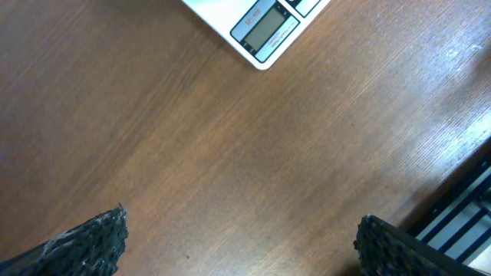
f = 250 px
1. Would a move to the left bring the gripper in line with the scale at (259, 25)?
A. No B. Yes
A.
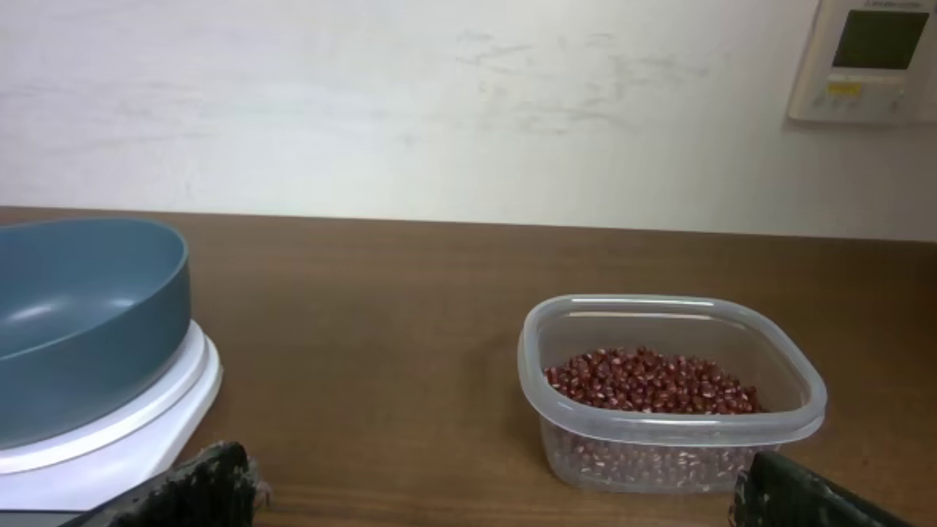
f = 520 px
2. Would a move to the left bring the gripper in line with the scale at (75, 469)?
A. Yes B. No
A.
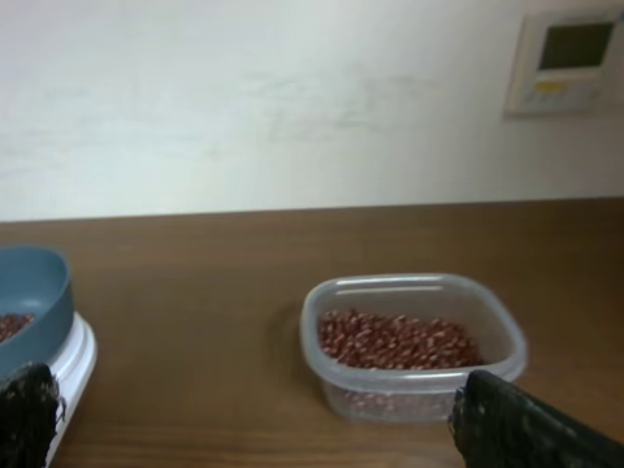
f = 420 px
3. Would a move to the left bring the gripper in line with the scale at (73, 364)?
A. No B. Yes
B.
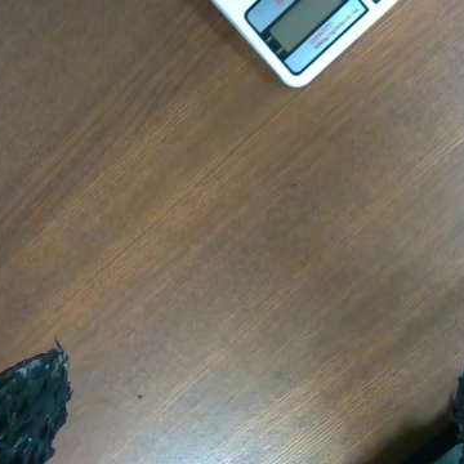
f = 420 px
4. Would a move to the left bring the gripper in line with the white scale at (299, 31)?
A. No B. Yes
A.
